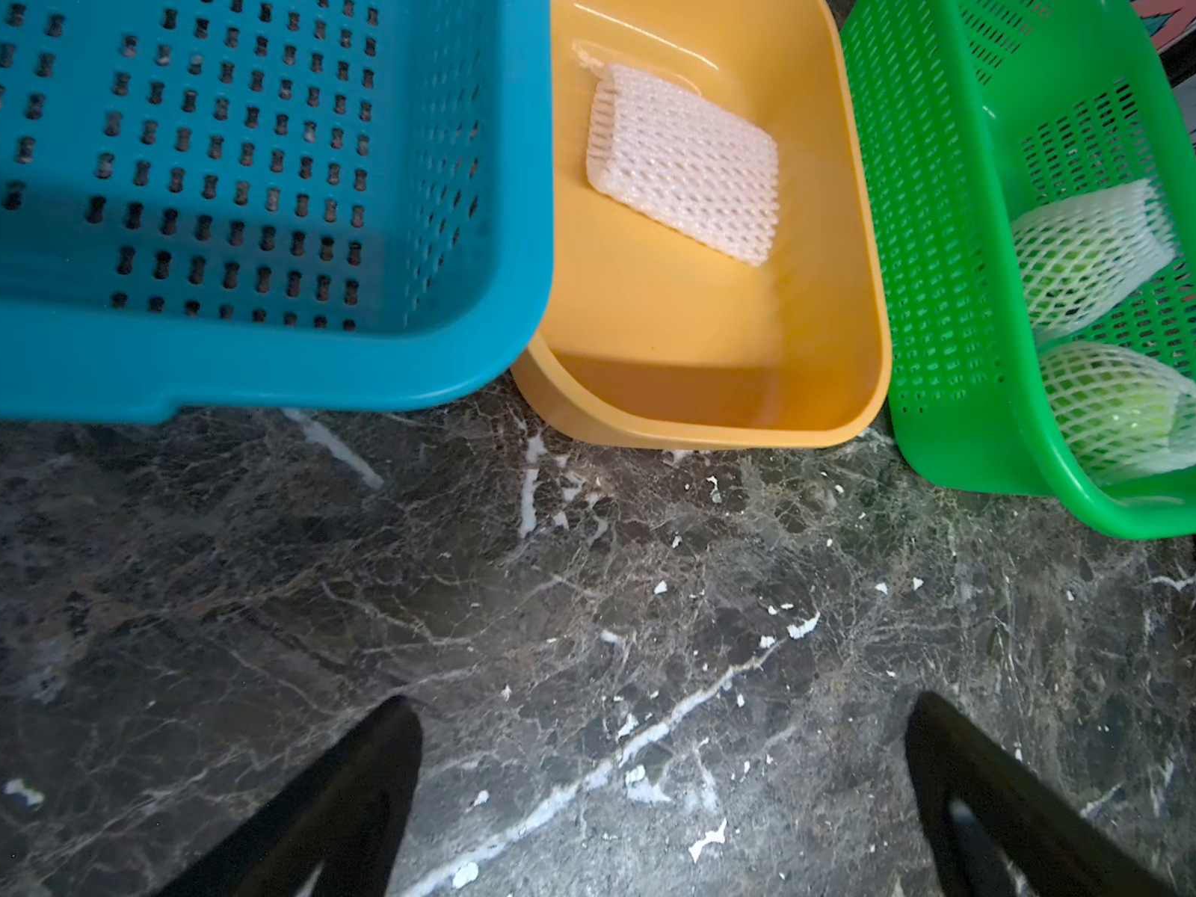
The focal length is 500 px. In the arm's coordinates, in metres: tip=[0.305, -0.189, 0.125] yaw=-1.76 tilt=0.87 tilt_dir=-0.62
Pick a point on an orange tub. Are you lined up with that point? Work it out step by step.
Orange tub: pixel (688, 350)
Where the gripper would land, going straight down: (529, 662)
Offset right in the picture ≈ 0.067 m
Offset up in the picture ≈ 0.131 m
Picture right, in the arm's axes = (cos(yaw), sin(yaw)) = (cos(-1.76), sin(-1.76)) = (-0.188, -0.982)
Picture up, in the arm's axes = (-sin(yaw), cos(yaw)) = (0.982, -0.188)
Move = offset right × picture right + offset up × picture up = 0.067 × (-0.188, -0.982) + 0.131 × (0.982, -0.188) = (0.116, -0.090) m
Goal = tip + move = (0.305, -0.189) + (0.116, -0.090) = (0.421, -0.279) m
Length of the move = √(0.116² + (-0.090)²) = 0.147 m
Lined up (within 0.02 m)? 0.147 ≥ 0.02, so no
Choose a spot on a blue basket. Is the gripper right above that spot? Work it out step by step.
Blue basket: pixel (255, 188)
Where the gripper would land, going straight down: (529, 662)
Offset right in the picture ≈ -0.111 m
Offset up in the picture ≈ 0.154 m
Picture right, in the arm's axes = (cos(yaw), sin(yaw)) = (cos(-1.76), sin(-1.76)) = (-0.188, -0.982)
Picture up, in the arm's axes = (-sin(yaw), cos(yaw)) = (0.982, -0.188)
Move = offset right × picture right + offset up × picture up = -0.111 × (-0.188, -0.982) + 0.154 × (0.982, -0.188) = (0.172, 0.080) m
Goal = tip + move = (0.305, -0.189) + (0.172, 0.080) = (0.477, -0.109) m
Length of the move = √(0.172² + 0.080²) = 0.190 m
Lined up (within 0.02 m)? 0.190 ≥ 0.02, so no
